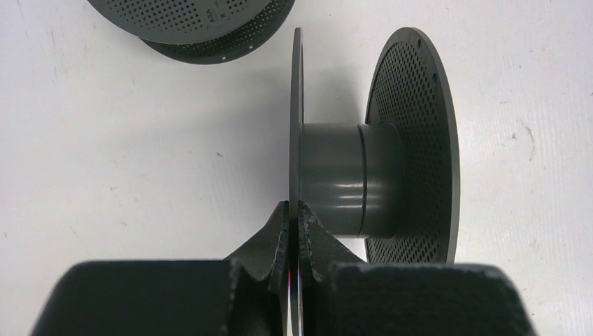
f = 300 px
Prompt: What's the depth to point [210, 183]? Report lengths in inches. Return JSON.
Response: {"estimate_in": 12.6}

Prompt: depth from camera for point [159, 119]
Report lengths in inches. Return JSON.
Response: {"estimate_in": 12.5}

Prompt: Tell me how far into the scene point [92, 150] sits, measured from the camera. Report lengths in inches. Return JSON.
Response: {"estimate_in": 12.7}

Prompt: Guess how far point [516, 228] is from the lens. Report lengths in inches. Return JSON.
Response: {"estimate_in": 12.4}

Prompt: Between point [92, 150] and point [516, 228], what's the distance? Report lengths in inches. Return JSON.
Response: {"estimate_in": 18.0}

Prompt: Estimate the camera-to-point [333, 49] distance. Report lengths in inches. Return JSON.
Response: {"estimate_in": 12.1}

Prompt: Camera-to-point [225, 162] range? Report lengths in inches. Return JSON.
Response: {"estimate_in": 12.6}

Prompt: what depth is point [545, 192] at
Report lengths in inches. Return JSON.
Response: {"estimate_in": 12.3}

